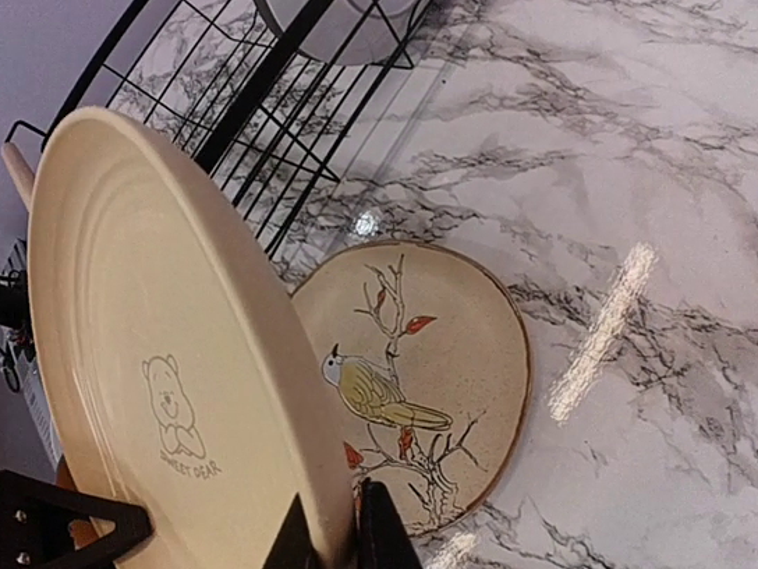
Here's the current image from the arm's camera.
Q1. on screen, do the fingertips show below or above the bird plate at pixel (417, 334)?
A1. Below.

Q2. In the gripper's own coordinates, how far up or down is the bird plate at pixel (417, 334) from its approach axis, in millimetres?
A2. Down 93 millimetres.

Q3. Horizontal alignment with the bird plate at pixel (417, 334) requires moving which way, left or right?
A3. Right.

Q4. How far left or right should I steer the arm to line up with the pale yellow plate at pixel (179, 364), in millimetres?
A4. Left 49 millimetres.

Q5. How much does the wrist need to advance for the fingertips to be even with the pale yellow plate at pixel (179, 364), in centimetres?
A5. 5.3 centimetres.

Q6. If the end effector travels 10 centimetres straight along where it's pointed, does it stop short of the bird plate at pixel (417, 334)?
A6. Yes.

